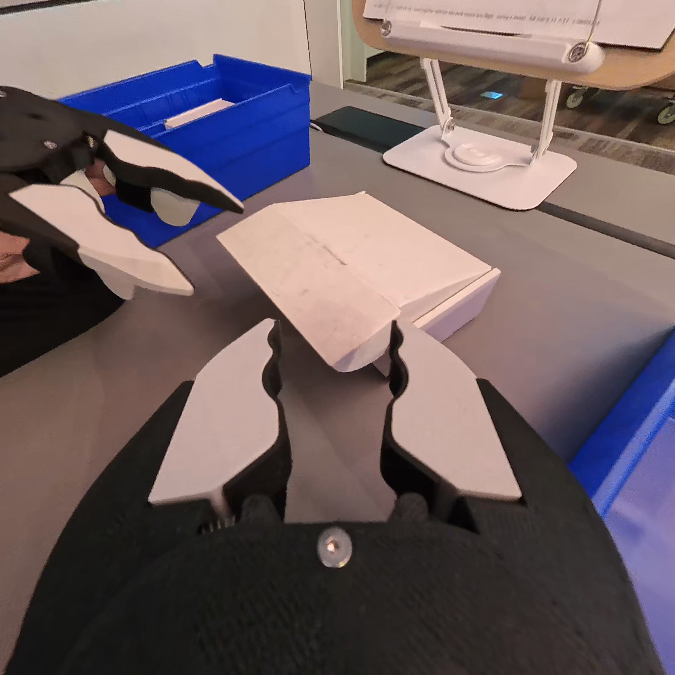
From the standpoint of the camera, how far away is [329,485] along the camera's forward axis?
7.52 inches

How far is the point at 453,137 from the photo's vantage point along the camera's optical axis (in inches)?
18.05

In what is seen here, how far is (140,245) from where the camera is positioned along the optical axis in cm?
17.1

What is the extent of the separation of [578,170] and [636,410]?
0.409m

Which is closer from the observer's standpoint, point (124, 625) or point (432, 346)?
point (124, 625)

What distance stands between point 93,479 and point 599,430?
326mm

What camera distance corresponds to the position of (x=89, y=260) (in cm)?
16.3

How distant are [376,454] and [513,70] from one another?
1.193 ft

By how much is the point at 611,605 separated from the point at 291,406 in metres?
0.194

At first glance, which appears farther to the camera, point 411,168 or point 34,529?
point 411,168

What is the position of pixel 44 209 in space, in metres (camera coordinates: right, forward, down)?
(-0.152, 0.156, -0.066)

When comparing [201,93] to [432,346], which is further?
[201,93]

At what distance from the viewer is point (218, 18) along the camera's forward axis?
2308mm

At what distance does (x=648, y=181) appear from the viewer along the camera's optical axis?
1.218 ft

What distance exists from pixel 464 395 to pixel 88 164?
25.8 cm

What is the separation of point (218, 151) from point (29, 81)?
2680mm

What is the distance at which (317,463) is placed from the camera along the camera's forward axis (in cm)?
19.9

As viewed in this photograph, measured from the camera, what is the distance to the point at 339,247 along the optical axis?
0.208 metres

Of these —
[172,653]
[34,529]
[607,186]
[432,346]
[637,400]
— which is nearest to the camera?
[172,653]

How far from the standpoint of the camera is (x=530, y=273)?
0.952 feet

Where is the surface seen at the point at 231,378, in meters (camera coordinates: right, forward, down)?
(-0.033, 0.093, 0.013)

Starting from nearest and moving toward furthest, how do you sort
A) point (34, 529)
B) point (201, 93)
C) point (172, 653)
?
1. point (172, 653)
2. point (34, 529)
3. point (201, 93)

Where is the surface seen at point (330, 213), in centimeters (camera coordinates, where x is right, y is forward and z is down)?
(-0.5, 24.5, -10.1)
